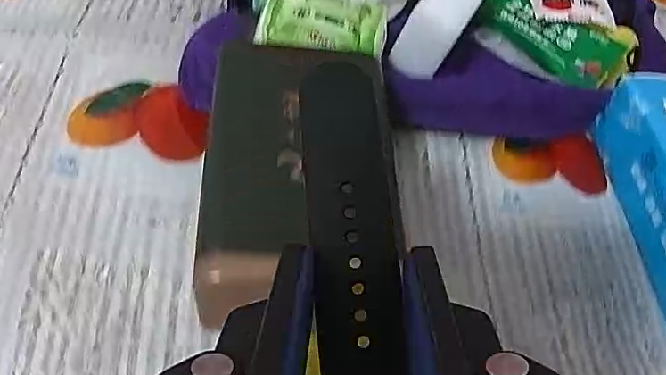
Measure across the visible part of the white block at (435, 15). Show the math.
Actual size ≈ 3.1 cm
Endpoints: (417, 3), (462, 33)
Size in pixels = √((462 − 417)² + (33 − 3)²) = 54 px
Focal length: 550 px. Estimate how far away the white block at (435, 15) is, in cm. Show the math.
Distance from the camera = focal length × actual size ÷ size in pixels = 550 × 3.1 ÷ 54 = 31.6 cm
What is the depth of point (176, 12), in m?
0.347
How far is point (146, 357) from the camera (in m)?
0.208
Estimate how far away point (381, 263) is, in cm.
12.3
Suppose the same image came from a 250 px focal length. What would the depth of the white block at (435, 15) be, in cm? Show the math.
Distance from the camera = focal length × actual size ÷ size in pixels = 250 × 3.1 ÷ 54 = 14.4 cm
